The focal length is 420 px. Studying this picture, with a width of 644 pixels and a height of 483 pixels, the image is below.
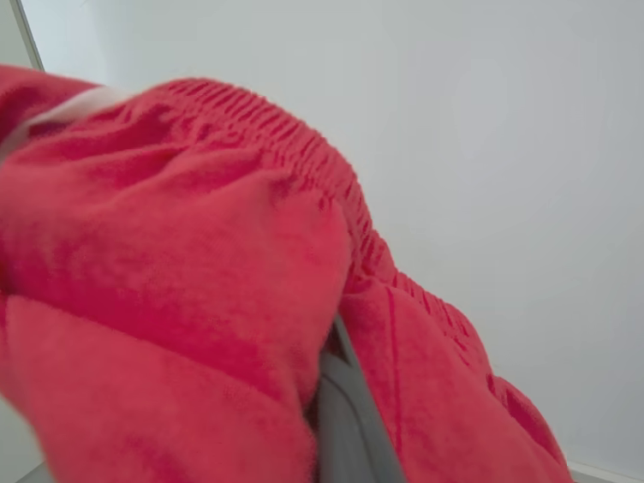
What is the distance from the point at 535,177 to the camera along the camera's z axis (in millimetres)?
474

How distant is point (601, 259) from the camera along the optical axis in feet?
1.527

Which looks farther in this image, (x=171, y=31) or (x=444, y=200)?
(x=171, y=31)

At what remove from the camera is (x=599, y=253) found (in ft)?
1.525

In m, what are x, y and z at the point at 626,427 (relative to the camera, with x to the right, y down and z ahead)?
(0.385, 0.235, 0.516)

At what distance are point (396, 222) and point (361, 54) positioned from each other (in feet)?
0.720

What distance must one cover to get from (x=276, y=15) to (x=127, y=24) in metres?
0.346

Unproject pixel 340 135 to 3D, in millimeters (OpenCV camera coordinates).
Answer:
(23, -145, 593)

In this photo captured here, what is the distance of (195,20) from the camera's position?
66.2 centimetres

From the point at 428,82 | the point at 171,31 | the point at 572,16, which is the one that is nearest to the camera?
the point at 572,16

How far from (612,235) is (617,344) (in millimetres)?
138

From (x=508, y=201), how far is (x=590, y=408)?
297mm

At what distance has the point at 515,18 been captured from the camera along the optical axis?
1.414 feet

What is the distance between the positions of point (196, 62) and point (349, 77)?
0.956 feet

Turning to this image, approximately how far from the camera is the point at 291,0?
561mm

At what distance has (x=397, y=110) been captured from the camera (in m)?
0.536

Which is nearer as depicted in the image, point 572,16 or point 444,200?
point 572,16

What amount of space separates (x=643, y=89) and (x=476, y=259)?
0.803 feet

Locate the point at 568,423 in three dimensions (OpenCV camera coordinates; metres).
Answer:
(0.336, 0.249, 0.561)

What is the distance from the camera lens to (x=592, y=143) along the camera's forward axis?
0.433m

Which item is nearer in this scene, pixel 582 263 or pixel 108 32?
pixel 582 263

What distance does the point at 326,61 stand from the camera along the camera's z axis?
0.566 m

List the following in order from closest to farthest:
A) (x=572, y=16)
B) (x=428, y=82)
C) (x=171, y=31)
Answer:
(x=572, y=16), (x=428, y=82), (x=171, y=31)
